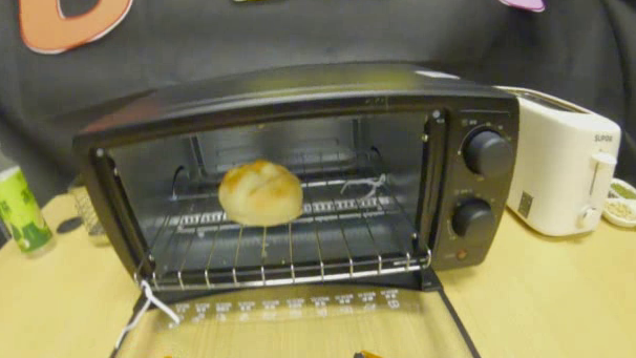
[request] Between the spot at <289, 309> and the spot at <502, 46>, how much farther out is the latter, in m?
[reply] 0.349
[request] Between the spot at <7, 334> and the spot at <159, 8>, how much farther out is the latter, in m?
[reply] 0.304
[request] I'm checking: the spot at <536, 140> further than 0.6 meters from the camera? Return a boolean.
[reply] False
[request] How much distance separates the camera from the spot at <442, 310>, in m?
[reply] 0.272
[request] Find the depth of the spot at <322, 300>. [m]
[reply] 0.296
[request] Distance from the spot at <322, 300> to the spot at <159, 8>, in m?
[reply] 0.627
